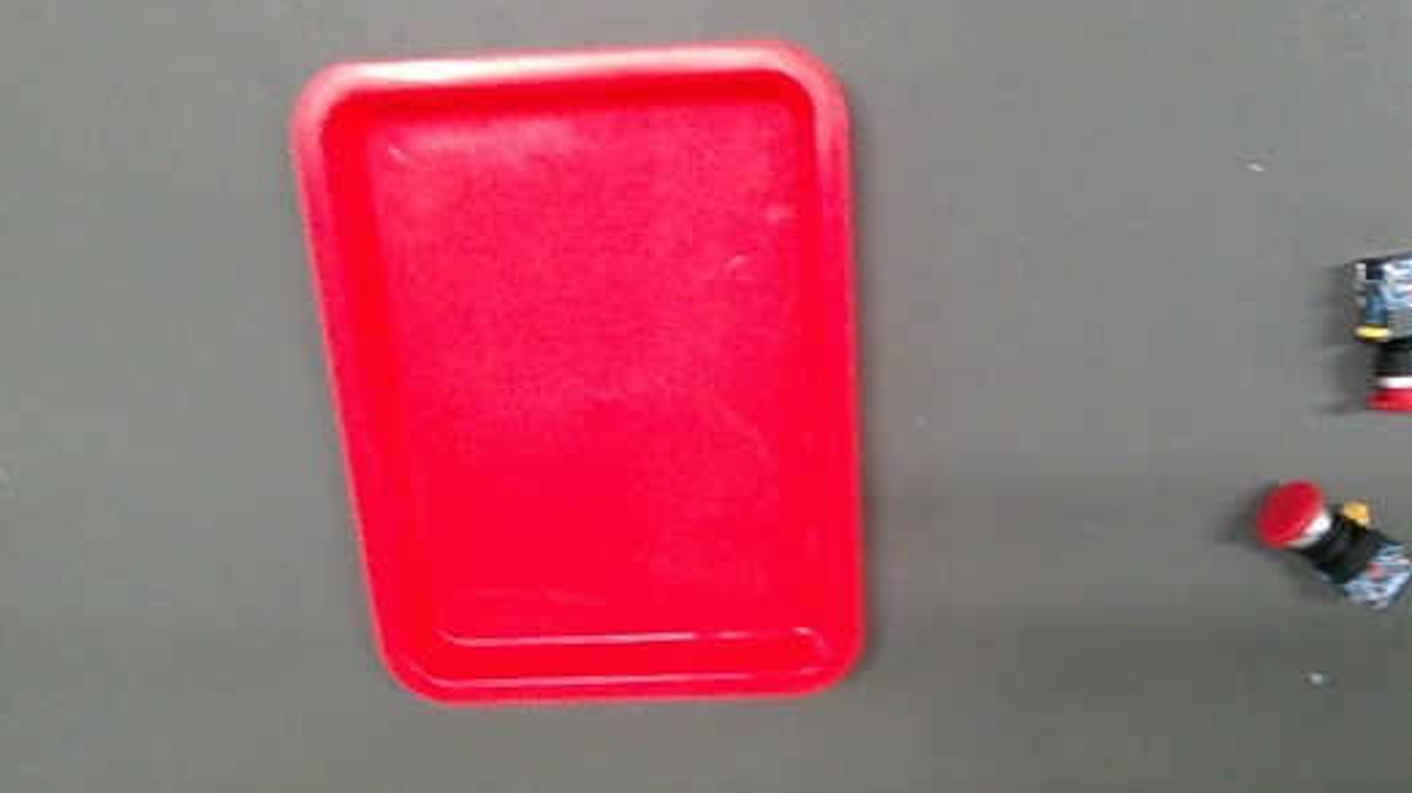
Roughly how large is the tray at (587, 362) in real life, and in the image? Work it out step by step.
Real size ≈ 33.0 cm
Edges: (566, 55), (600, 698)
Size in the image = sqrt((600 - 566)^2 + (698 - 55)^2) = 644 px
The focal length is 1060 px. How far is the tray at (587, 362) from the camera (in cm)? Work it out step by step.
Depth = focal length * real size / size in the image = 1060 * 33.0 / 644 = 54.3 cm
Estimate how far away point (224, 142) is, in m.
0.52
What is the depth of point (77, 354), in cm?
55.3
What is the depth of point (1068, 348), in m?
0.54
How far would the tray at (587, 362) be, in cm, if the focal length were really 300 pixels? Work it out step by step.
Depth = focal length * real size / size in the image = 300 * 33.0 / 644 = 15.4 cm
